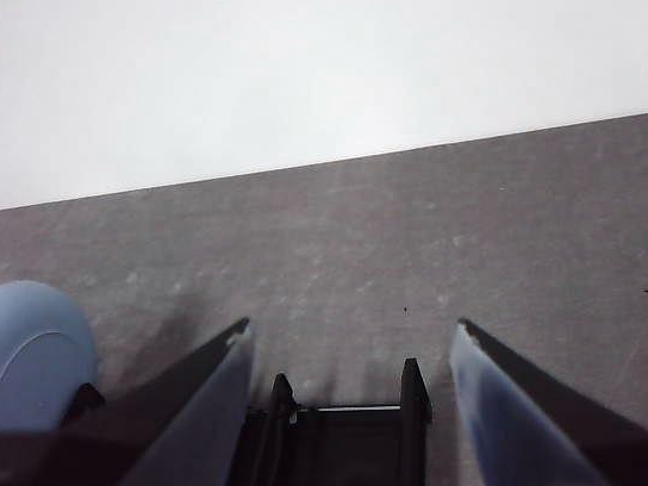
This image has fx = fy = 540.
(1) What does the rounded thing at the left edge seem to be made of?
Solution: Probably smooth plastic
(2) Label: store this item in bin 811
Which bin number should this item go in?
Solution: Bin 811
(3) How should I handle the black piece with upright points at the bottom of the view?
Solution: Keep your fingers clear of its upright points and hold it gently by a flat part.
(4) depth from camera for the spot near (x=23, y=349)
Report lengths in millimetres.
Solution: about 416 millimeters
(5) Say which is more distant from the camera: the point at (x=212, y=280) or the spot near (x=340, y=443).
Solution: the point at (x=212, y=280)
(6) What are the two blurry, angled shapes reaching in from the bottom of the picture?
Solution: They look like the fingers of the gripper that carries the camera.
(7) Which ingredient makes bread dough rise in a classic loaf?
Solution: Yeast
